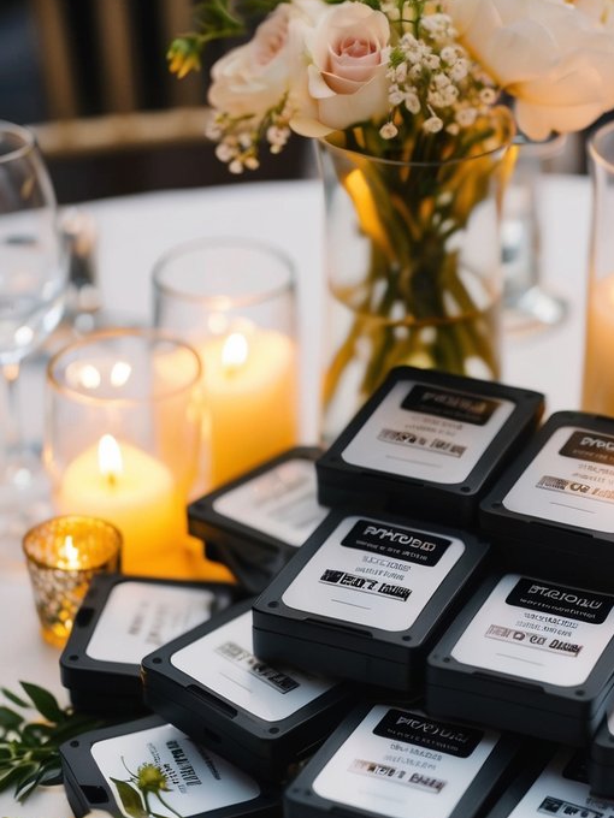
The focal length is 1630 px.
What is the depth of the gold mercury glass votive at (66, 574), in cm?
114.2
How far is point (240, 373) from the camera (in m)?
1.295
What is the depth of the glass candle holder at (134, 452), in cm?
120.9
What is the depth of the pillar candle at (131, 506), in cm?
121.1
